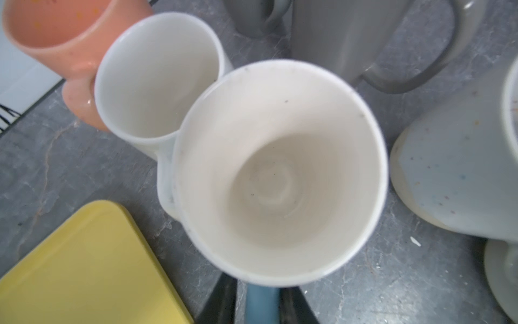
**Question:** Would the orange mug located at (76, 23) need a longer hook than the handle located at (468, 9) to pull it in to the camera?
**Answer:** yes

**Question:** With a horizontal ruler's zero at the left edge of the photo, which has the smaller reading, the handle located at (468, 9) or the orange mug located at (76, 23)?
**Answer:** the orange mug

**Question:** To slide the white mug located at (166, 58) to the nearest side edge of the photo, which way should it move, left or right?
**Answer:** left

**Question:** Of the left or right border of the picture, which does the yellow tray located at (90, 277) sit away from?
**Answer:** right

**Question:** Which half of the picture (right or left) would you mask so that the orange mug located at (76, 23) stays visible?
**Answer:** right

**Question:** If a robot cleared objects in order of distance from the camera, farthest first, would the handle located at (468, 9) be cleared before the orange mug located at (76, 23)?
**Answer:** no

